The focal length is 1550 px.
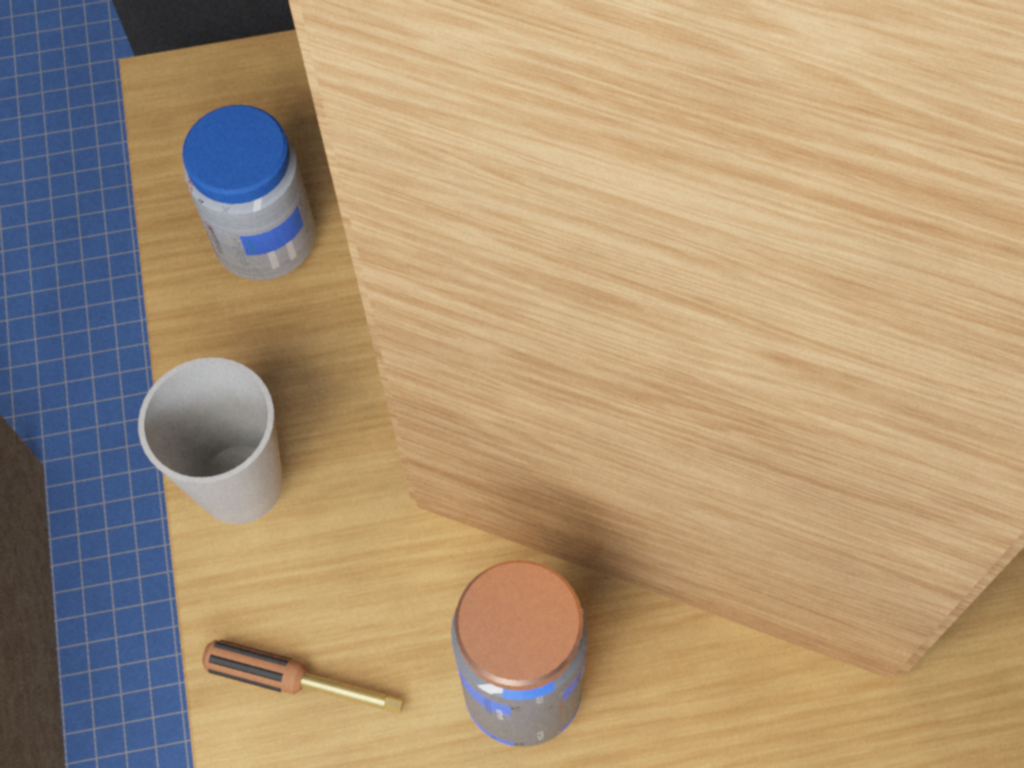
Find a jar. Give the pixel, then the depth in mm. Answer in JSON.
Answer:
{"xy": [520, 652], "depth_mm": 735}

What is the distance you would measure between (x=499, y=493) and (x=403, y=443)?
0.060 m

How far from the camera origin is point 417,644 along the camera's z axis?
888 millimetres

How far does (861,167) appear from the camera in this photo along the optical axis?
0.448 meters

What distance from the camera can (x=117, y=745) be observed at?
1.548 m

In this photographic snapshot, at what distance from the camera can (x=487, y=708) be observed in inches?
30.95

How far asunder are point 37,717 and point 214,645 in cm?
68.8

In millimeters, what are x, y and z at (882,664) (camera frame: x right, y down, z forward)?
(204, 154, 856)

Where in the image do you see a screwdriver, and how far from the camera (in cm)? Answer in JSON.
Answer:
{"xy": [284, 675], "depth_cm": 86.4}

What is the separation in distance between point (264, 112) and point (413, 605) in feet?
0.981

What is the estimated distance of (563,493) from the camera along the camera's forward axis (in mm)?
801

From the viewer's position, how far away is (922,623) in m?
0.773

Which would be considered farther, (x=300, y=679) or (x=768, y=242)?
(x=300, y=679)

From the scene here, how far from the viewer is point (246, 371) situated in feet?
2.779

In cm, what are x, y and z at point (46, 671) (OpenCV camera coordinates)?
(-46.0, 28.4, 153.5)

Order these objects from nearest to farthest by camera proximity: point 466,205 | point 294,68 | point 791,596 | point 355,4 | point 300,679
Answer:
1. point 355,4
2. point 466,205
3. point 791,596
4. point 300,679
5. point 294,68

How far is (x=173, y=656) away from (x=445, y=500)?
0.787m

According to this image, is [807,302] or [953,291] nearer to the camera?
[953,291]

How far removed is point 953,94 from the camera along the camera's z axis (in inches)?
15.91
